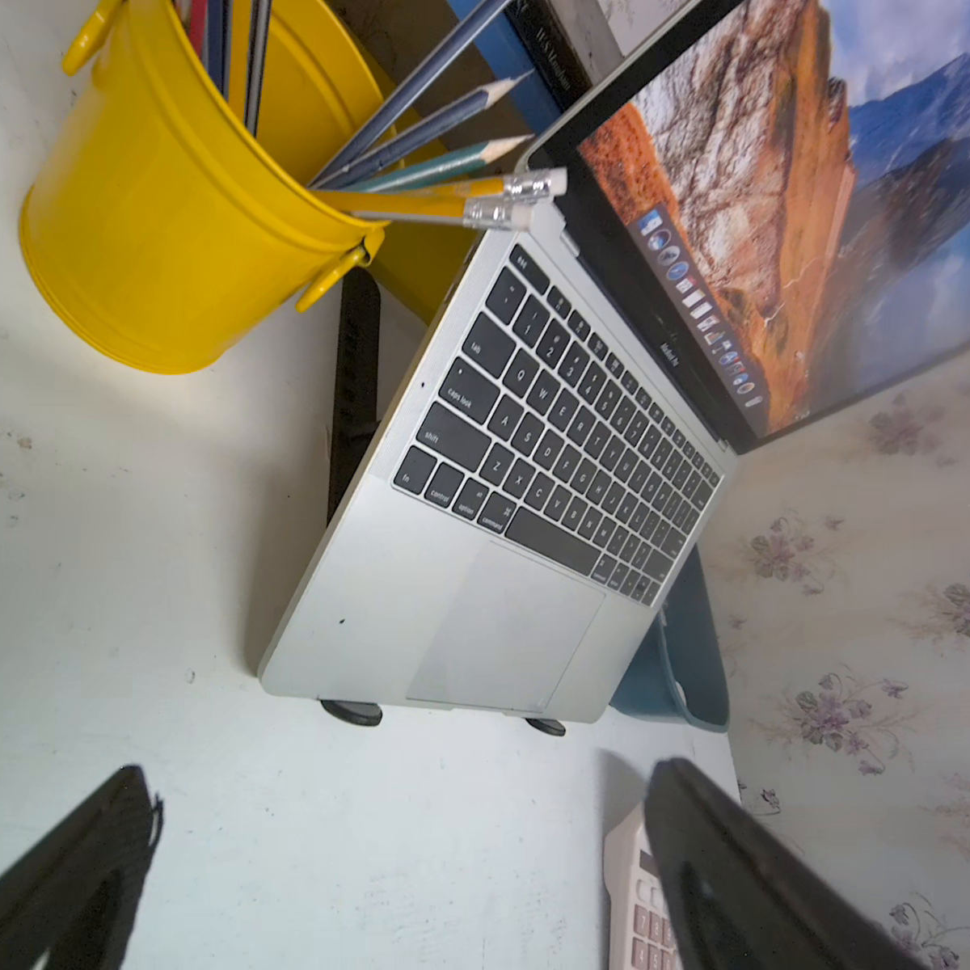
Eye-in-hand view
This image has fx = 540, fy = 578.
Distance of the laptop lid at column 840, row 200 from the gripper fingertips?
Roughly 28.0 centimeters

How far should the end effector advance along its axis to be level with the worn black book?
Roughly 26.8 centimeters

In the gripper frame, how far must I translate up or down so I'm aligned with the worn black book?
Up: 15.1 centimeters

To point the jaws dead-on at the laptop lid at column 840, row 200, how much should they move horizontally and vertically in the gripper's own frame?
Right: 18.4 centimeters; up: 8.3 centimeters

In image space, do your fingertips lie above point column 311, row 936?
Yes

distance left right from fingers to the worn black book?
Right: 6.1 centimeters

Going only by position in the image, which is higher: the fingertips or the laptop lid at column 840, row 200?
The laptop lid at column 840, row 200

